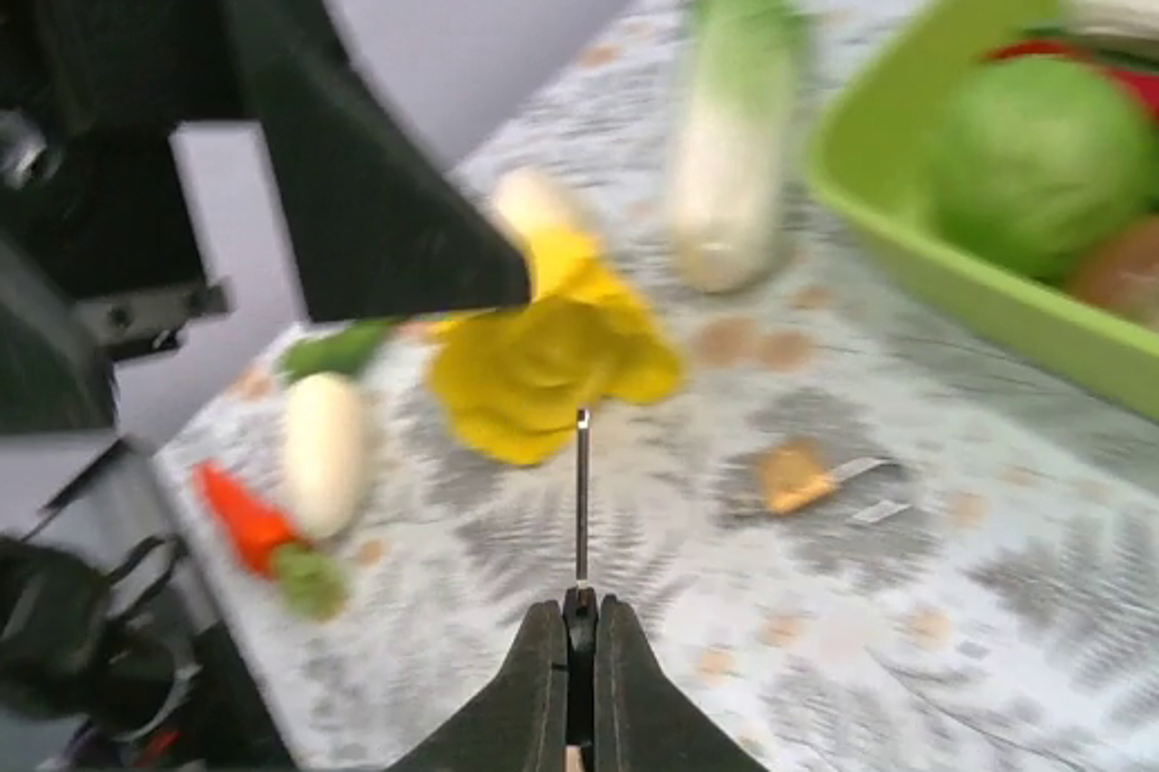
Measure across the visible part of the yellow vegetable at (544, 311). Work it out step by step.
Physical size: about 12.3 cm
Edges: (429, 381), (613, 270)
Size in the image = sqrt((613 - 429)^2 + (381 - 270)^2) = 215 px
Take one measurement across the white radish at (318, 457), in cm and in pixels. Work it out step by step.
Physical size: about 5.2 cm
Edges: (284, 457), (369, 457)
Size in the image = 369 - 284 = 85 px
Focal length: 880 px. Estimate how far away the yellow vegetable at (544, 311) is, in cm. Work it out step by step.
Depth = focal length * physical size / size in the image = 880 * 12.3 / 215 = 50.3 cm
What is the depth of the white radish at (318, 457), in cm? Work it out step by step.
Depth = focal length * physical size / size in the image = 880 * 5.2 / 85 = 53.8 cm
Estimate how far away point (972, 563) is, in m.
0.372
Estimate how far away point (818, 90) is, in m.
0.590
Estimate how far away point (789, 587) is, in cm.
40.4
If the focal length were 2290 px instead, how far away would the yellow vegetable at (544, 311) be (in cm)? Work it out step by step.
Depth = focal length * physical size / size in the image = 2290 * 12.3 / 215 = 131.0 cm
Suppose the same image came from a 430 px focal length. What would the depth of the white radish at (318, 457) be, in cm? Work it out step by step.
Depth = focal length * physical size / size in the image = 430 * 5.2 / 85 = 26.3 cm
